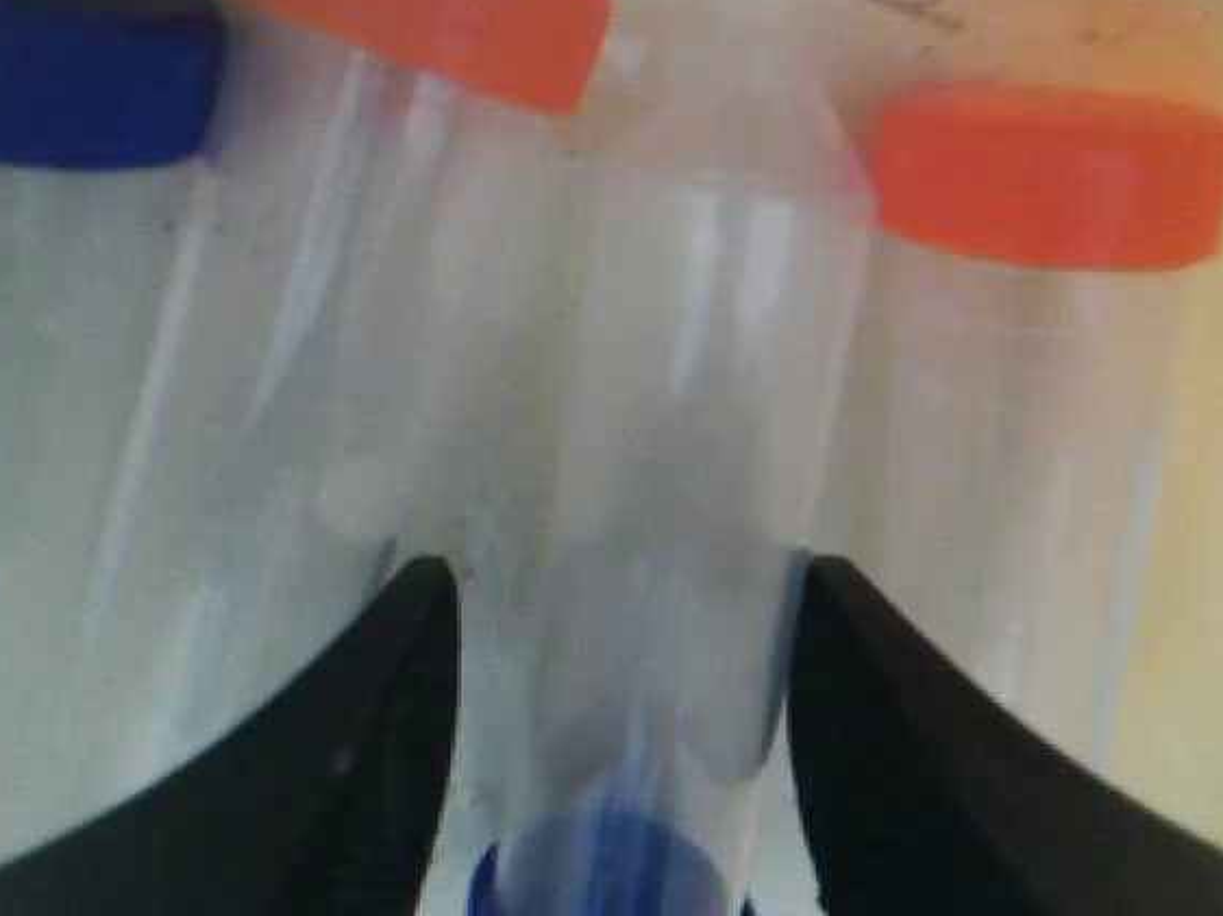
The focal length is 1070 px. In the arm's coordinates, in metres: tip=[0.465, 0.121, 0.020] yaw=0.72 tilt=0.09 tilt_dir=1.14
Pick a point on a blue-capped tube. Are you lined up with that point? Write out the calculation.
Blue-capped tube: at (673, 527)
Where the gripper would land: (631, 636)
Offset right in the picture ≈ 0.004 m
Offset up in the picture ≈ 0.014 m
Picture right, in the arm's axes = (cos(yaw), sin(yaw)) = (cos(0.72), sin(0.72)) = (0.752, 0.659)
Picture up, in the arm's axes = (-sin(yaw), cos(yaw)) = (-0.659, 0.752)
Move = offset right · picture right + offset up · picture up = 0.004 · (0.752, 0.659) + 0.014 · (-0.659, 0.752) = (-0.006, 0.013) m
New position = tip + move = (0.465, 0.121) + (-0.006, 0.013) = (0.459, 0.134) m
Length of the move = √((-0.006)² + 0.013²) = 0.014 m
Lined up (within 0.02 m)? 0.014 < 0.02, so yes
